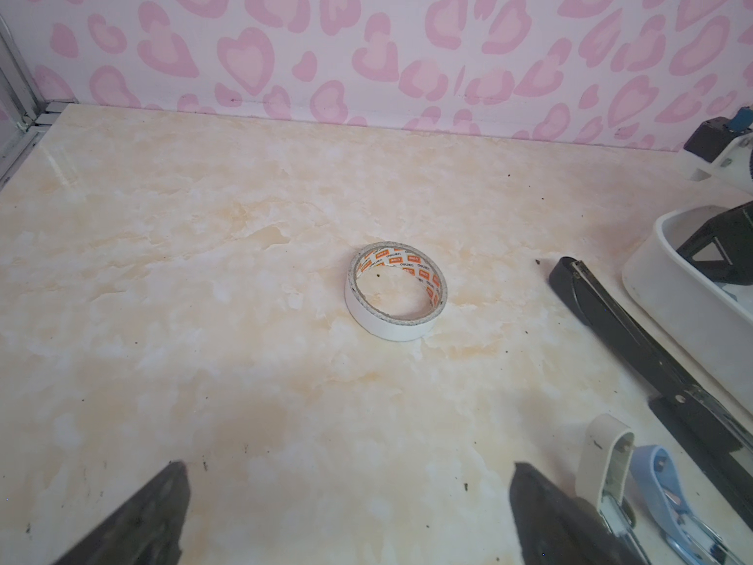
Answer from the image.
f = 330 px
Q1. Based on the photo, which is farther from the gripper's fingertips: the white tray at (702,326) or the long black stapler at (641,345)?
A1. the white tray

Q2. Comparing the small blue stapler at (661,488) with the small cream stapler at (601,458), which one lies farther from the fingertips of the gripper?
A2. the small blue stapler

